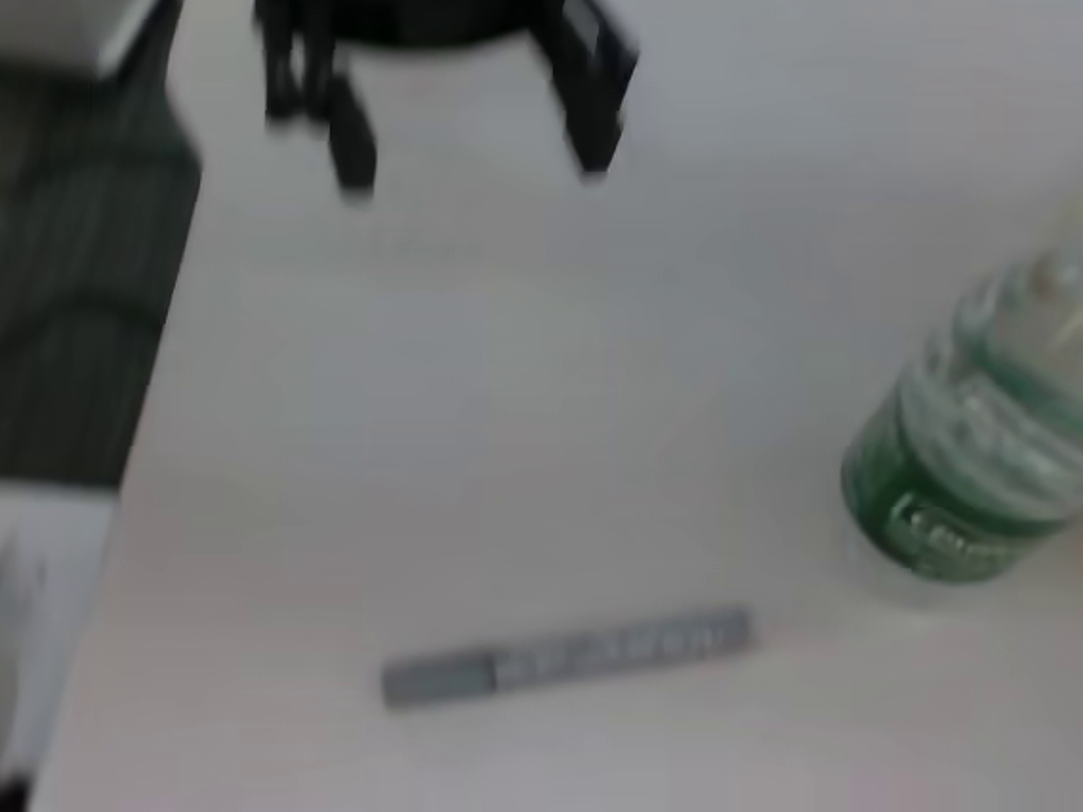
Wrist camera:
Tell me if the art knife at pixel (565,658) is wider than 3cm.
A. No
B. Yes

A. No

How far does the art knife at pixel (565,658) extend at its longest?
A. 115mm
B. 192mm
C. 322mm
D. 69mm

A. 115mm

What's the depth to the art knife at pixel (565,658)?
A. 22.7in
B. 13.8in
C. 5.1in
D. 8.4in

B. 13.8in

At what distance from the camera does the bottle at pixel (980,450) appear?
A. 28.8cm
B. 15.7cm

A. 28.8cm

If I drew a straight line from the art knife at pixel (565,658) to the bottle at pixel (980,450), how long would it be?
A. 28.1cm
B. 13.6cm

B. 13.6cm

